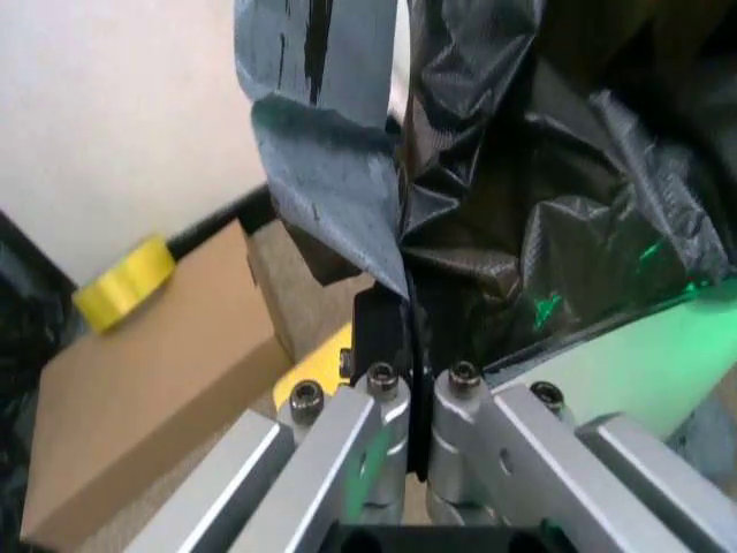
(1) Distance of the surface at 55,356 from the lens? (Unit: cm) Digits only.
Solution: 52
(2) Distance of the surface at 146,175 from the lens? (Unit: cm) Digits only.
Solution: 50
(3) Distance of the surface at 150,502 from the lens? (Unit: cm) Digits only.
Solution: 41
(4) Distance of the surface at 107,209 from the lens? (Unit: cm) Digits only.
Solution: 50
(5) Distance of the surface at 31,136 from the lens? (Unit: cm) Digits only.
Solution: 43
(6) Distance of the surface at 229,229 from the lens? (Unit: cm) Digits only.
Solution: 52
